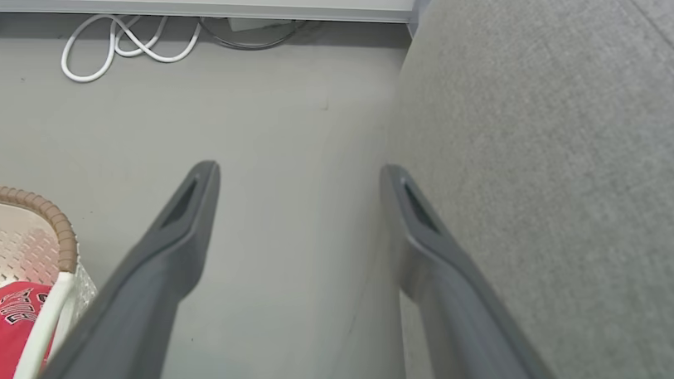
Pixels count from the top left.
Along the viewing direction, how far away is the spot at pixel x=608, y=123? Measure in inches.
5.4
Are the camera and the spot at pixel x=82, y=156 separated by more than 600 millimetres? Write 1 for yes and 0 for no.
0
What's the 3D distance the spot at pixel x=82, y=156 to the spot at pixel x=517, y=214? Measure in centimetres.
49.7
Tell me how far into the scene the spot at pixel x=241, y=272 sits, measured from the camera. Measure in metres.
0.424
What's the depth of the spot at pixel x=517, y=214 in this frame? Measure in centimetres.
16.3
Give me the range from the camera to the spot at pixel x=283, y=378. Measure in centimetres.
37.6
